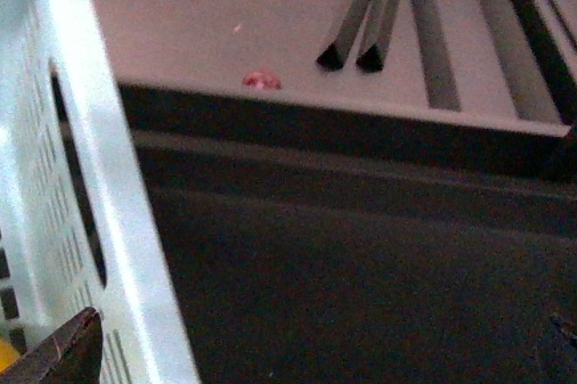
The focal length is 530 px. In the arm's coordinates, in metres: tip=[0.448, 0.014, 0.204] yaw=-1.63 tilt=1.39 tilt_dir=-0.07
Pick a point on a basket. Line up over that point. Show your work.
Basket: at (1, 219)
Where the gripper would land: below the picture
Gap right in the picture ≈ -0.182 m
Gap up in the picture ≈ 0.208 m
Picture right, in the arm's axes = (cos(yaw), sin(yaw)) = (cos(-1.63), sin(-1.63)) = (-0.059, -0.998)
Picture up, in the arm's axes = (-sin(yaw), cos(yaw)) = (0.998, -0.059)
Move = gap right · picture right + gap up · picture up = -0.182 · (-0.059, -0.998) + 0.208 · (0.998, -0.059) = (0.218, 0.169) m
Target = tip + move = (0.448, 0.014) + (0.218, 0.169) = (0.666, 0.183) m
Length of the move = √(0.218² + 0.169²) = 0.276 m
Lined up already (within 0.02 m)? 0.276 ≥ 0.02, so no
